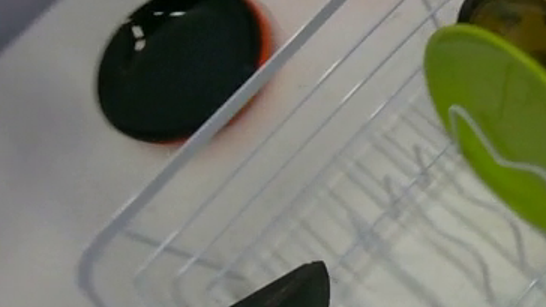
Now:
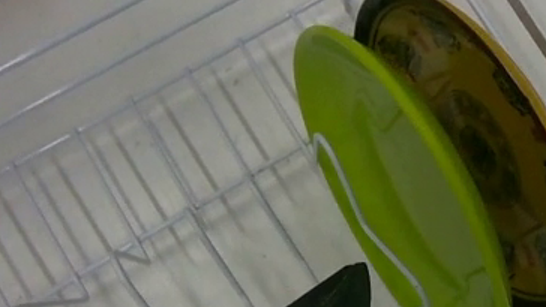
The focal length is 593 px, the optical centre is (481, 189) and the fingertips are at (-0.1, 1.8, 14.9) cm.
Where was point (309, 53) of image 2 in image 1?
[431, 53]
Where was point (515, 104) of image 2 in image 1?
out of view
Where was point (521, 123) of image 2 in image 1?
out of view
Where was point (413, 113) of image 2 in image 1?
[514, 50]
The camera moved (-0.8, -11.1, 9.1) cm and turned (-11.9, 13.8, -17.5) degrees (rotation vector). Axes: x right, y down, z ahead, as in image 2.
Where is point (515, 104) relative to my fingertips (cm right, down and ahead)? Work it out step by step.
Match in image 1: out of view, so can't triangulate
Estimated depth ≈ 20.4 cm
Right of the camera = (x - centre x) · depth / focal length = (515 - 481) · 20.4 / 593 = 1.2 cm
Down from the camera = (y - centre y) · depth / focal length = (104 - 189) · 20.4 / 593 = -2.9 cm
From the fingertips = (right, down, depth) - fingertips = (1.2, -2.9, 20.4) - (-0.1, 1.8, 14.9) = (1.3, -4.7, 5.5) cm
Would the fingertips close on that exact spot? no
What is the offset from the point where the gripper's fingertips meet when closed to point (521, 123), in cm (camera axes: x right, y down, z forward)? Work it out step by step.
Match in image 1: out of view, so can't triangulate
Estimated depth ≈ 20.7 cm
Right of the camera = (x - centre x) · depth / focal length = (521 - 481) · 20.7 / 593 = 1.4 cm
Down from the camera = (y - centre y) · depth / focal length = (123 - 189) · 20.7 / 593 = -2.3 cm
From the fingertips = (right, down, depth) - fingertips = (1.4, -2.3, 20.7) - (-0.1, 1.8, 14.9) = (1.5, -4.1, 5.8) cm
Would the fingertips close on that exact spot? no
